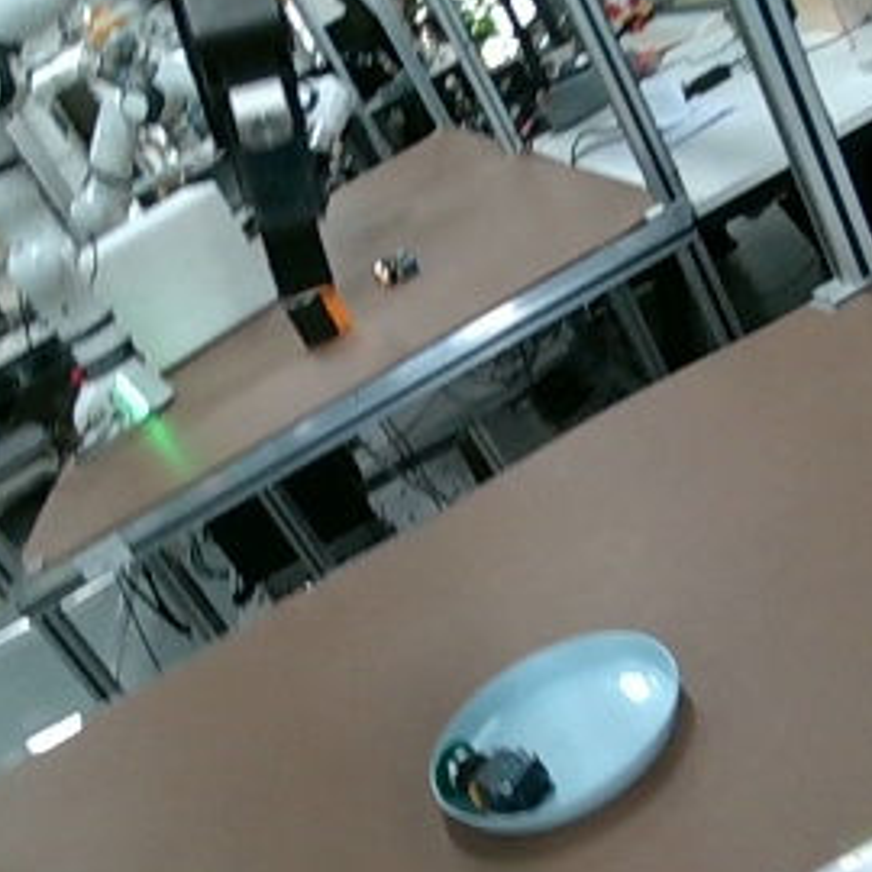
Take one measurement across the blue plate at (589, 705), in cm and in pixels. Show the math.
Physical span ≈ 18.0 cm
Opposite edges: (446, 810), (674, 657)
Span in the image = √((674 - 446)² + (810 - 657)²) = 275 px
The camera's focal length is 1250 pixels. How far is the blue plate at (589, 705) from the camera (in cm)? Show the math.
Depth = focal length · physical span / span in the image = 1250 · 18.0 / 275 = 81.8 cm
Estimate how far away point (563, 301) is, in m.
1.89
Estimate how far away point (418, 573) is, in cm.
122.2
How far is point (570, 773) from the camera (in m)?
0.80
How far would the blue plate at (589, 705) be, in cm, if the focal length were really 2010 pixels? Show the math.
Depth = focal length · physical span / span in the image = 2010 · 18.0 / 275 = 131.6 cm
